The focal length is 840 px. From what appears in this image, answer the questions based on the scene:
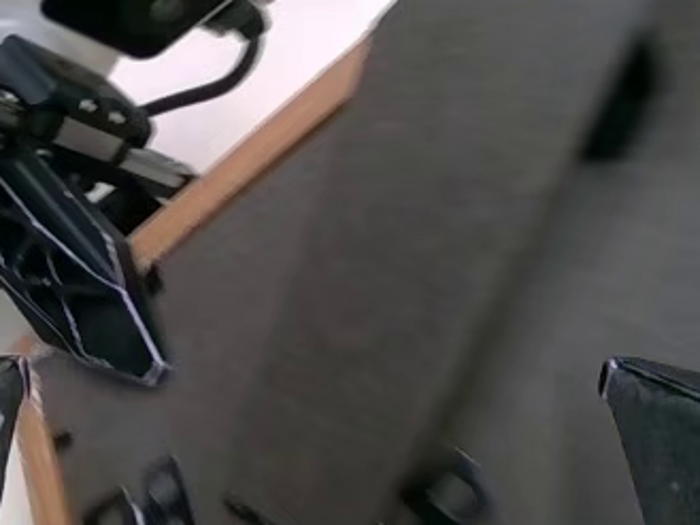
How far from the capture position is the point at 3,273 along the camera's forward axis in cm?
19.7

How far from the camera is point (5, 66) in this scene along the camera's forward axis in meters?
0.20

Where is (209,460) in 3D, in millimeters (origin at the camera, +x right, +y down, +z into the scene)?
(-28, 39, 164)

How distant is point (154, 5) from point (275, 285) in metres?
0.09

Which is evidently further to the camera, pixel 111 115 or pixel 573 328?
pixel 111 115

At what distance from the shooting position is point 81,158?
222 mm

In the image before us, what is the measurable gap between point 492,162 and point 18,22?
13.1 centimetres

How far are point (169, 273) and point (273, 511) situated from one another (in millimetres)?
67

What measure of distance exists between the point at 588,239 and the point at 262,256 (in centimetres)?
7.0

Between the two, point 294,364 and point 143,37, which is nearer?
point 294,364

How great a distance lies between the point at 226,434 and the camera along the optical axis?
163mm

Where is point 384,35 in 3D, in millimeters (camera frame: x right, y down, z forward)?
(6, -46, 174)

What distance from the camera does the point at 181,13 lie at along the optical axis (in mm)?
217

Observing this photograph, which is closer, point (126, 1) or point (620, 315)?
point (620, 315)

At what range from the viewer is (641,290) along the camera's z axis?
0.12 meters

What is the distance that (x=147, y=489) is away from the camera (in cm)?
17.1

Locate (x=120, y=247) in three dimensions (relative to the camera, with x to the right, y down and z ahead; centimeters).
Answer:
(-5.2, -0.3, 18.8)

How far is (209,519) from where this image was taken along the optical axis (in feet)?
0.52

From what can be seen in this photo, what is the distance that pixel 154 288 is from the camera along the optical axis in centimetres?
19.2

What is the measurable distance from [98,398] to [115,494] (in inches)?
0.96

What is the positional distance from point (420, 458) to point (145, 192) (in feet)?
0.47
